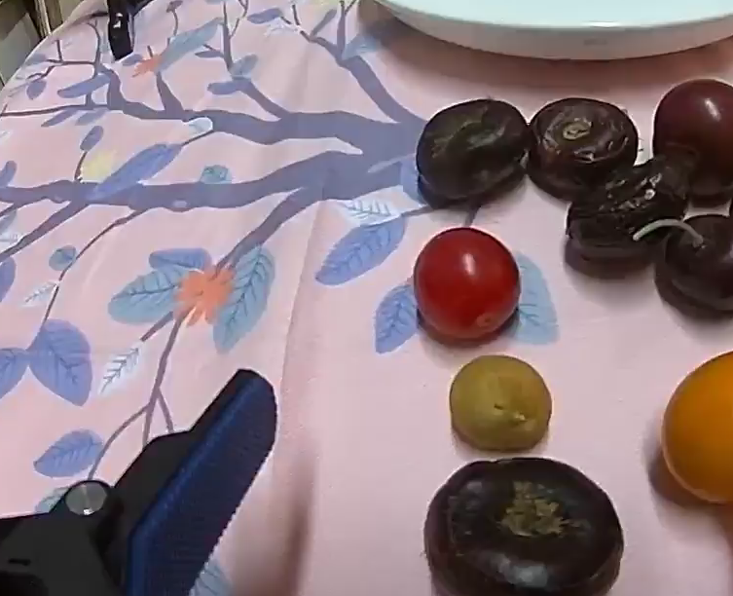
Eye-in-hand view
- What is the true 3D distance from the orange fruit at 716,428 to the red cherry tomato at 465,283? Use a full sentence.
- The estimated distance from the red cherry tomato at 465,283 to the orange fruit at 716,428 is 7.6 cm.
- Compute the depth of the small yellow-green fruit at 499,400 in camera coordinates. Use a full sentence.
- The camera depth at the small yellow-green fruit at 499,400 is 13.8 cm.
- Check whether the distance from the camera to the orange fruit at 716,428 is below 6 cm. Answer yes or no.
- No
- Find the depth of point 458,22. Tell me briefly.
- The image puts point 458,22 at a depth of 22.5 cm.
